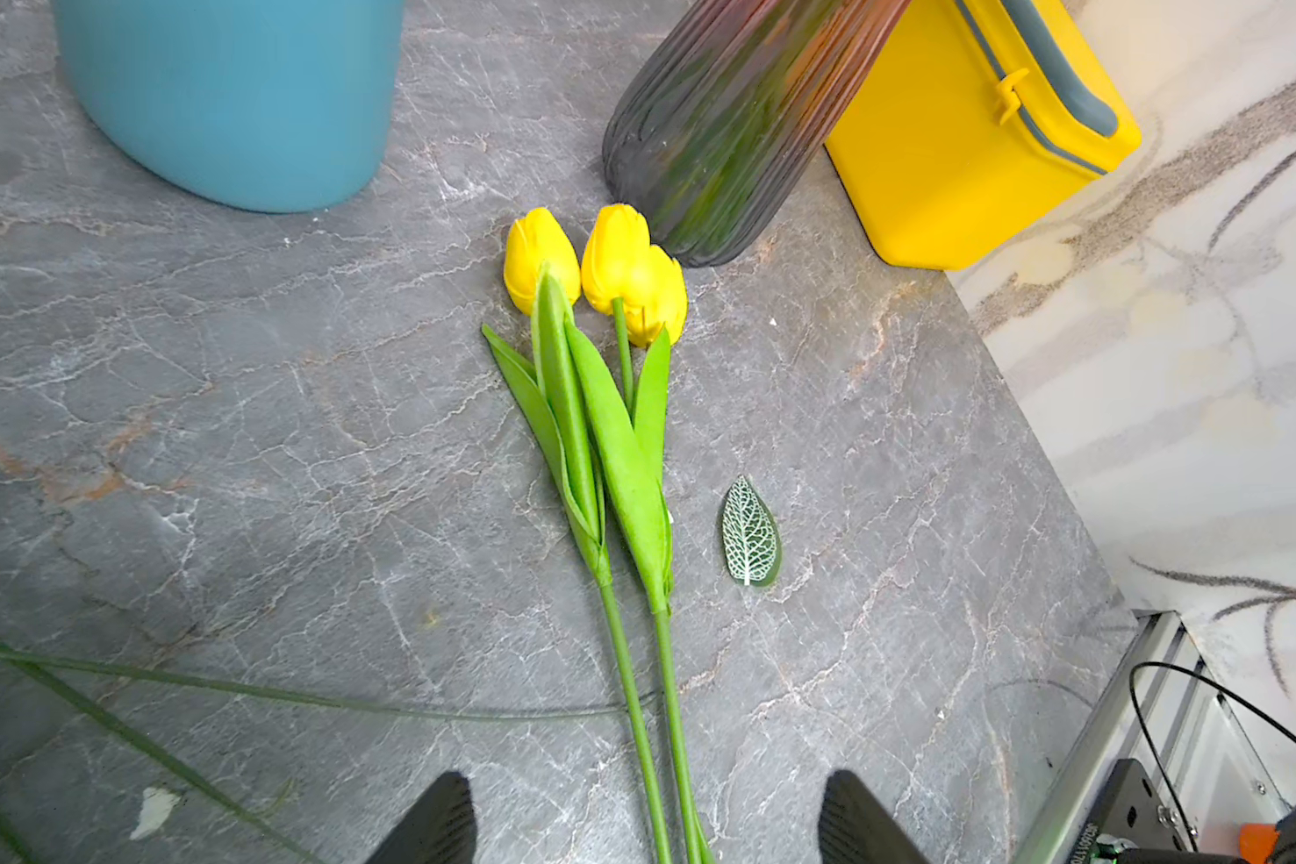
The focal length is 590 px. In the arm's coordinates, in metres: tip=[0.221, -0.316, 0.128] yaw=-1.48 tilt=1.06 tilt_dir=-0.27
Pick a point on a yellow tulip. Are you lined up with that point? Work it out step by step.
Yellow tulip: at (540, 250)
Going straight down, the gripper lands at: (440, 805)
Gap right in the picture: about 0.002 m
Gap up in the picture: about 0.192 m
Picture right, in the arm's axes = (cos(yaw), sin(yaw)) = (cos(-1.48), sin(-1.48)) = (0.091, -0.996)
Picture up, in the arm's axes = (-sin(yaw), cos(yaw)) = (0.996, 0.091)
Move = gap right * picture right + gap up * picture up = 0.002 * (0.091, -0.996) + 0.192 * (0.996, 0.091) = (0.191, 0.015) m
Goal = tip + move = (0.221, -0.316) + (0.191, 0.015) = (0.412, -0.301) m
Length of the move = sqrt(0.191^2 + 0.015^2) = 0.192 m
Lined up (within 0.02 m)? 0.192 >= 0.02, so no
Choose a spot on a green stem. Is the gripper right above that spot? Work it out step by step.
Green stem: at (605, 587)
Going straight down, the gripper lands at: (440, 805)
Gap right in the picture: about 0.051 m
Gap up in the picture: about 0.071 m
Picture right, in the arm's axes = (cos(yaw), sin(yaw)) = (cos(-1.48), sin(-1.48)) = (0.091, -0.996)
Picture up, in the arm's axes = (-sin(yaw), cos(yaw)) = (0.996, 0.091)
Move = gap right * picture right + gap up * picture up = 0.051 * (0.091, -0.996) + 0.071 * (0.996, 0.091) = (0.075, -0.044) m
Goal = tip + move = (0.221, -0.316) + (0.075, -0.044) = (0.296, -0.360) m
Length of the move = sqrt(0.075^2 + (-0.044)^2) = 0.087 m
Lined up (within 0.02 m)? 0.087 >= 0.02, so no
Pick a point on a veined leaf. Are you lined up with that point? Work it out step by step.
Veined leaf: at (751, 543)
Going straight down, the gripper lands at: (440, 805)
Gap right in the picture: about 0.133 m
Gap up in the picture: about 0.105 m
Picture right, in the arm's axes = (cos(yaw), sin(yaw)) = (cos(-1.48), sin(-1.48)) = (0.091, -0.996)
Picture up, in the arm's axes = (-sin(yaw), cos(yaw)) = (0.996, 0.091)
Move = gap right * picture right + gap up * picture up = 0.133 * (0.091, -0.996) + 0.105 * (0.996, 0.091) = (0.117, -0.123) m
Goal = tip + move = (0.221, -0.316) + (0.117, -0.123) = (0.338, -0.439) m
Length of the move = sqrt(0.117^2 + (-0.123)^2) = 0.170 m
Lined up (within 0.02 m)? 0.170 >= 0.02, so no
